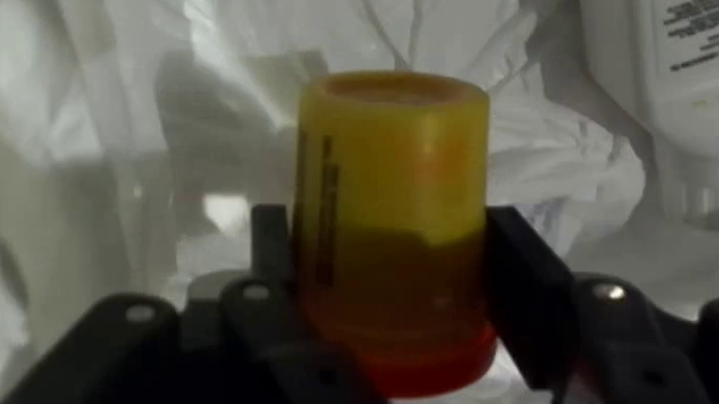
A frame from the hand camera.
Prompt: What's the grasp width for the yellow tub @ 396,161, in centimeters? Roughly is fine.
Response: about 4 cm

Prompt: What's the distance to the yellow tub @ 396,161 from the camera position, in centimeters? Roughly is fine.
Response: about 14 cm

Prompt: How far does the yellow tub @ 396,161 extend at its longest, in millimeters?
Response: about 62 mm

